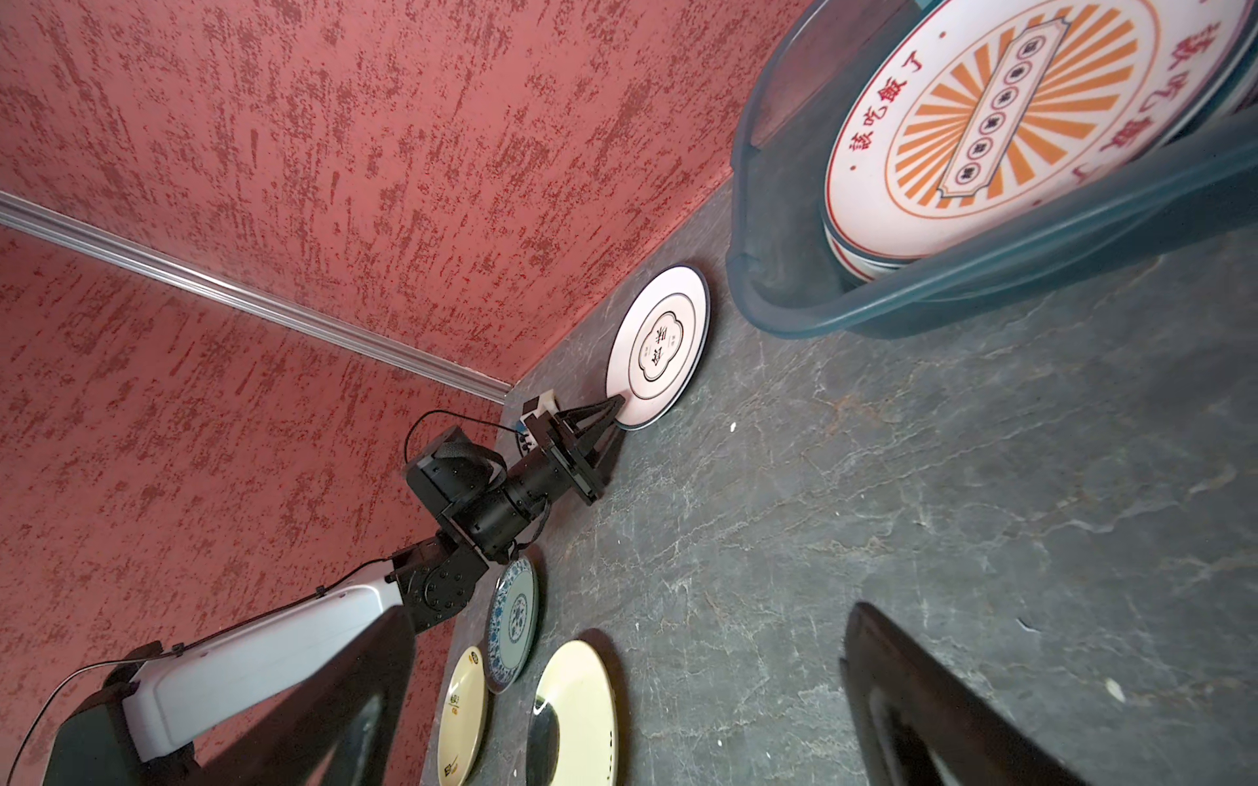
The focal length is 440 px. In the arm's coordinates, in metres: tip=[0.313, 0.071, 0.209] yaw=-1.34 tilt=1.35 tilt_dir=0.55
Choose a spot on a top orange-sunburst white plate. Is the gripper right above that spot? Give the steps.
Top orange-sunburst white plate: pixel (1019, 96)
Where the gripper would land: (1012, 703)
Offset right in the picture: about 0.138 m
Offset up in the picture: about 0.221 m
Picture right, in the arm's axes = (cos(yaw), sin(yaw)) = (cos(-1.34), sin(-1.34)) = (0.229, -0.973)
Picture up, in the arm's axes = (-sin(yaw), cos(yaw)) = (0.973, 0.229)
Move = offset right * picture right + offset up * picture up = 0.138 * (0.229, -0.973) + 0.221 * (0.973, 0.229) = (0.247, -0.084) m
New position = tip + move = (0.313, 0.071) + (0.247, -0.084) = (0.560, -0.013) m
Distance to move = sqrt(0.247^2 + (-0.084)^2) = 0.261 m
Lined up (within 0.02 m)? 0.261 >= 0.02, so no
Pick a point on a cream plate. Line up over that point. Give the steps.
Cream plate: pixel (661, 336)
Where the gripper would land: (1012, 703)
Offset right in the picture: about -0.167 m
Offset up in the picture: about 0.339 m
Picture right, in the arm's axes = (cos(yaw), sin(yaw)) = (cos(-1.34), sin(-1.34)) = (0.229, -0.973)
Picture up, in the arm's axes = (-sin(yaw), cos(yaw)) = (0.973, 0.229)
Move = offset right * picture right + offset up * picture up = -0.167 * (0.229, -0.973) + 0.339 * (0.973, 0.229) = (0.292, 0.240) m
New position = tip + move = (0.313, 0.071) + (0.292, 0.240) = (0.605, 0.311) m
Distance to move = sqrt(0.292^2 + 0.240^2) = 0.378 m
Lined up before moving (within 0.02 m)? 0.378 >= 0.02, so no
